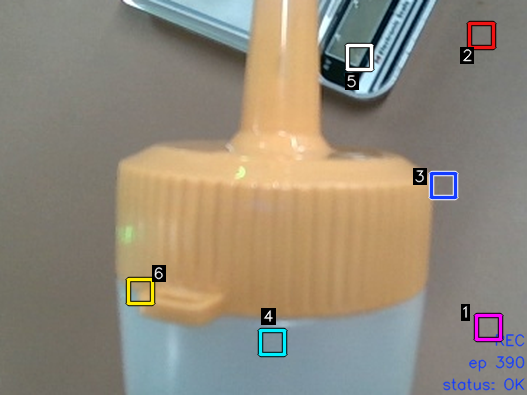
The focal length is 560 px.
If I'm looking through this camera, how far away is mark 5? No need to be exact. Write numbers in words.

thirty-two centimetres

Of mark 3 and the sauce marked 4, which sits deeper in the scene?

mark 3

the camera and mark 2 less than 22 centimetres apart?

no

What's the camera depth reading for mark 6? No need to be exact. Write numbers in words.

eight centimetres

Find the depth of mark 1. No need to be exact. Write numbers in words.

thirty centimetres

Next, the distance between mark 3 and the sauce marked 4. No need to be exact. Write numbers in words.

twenty-seven centimetres

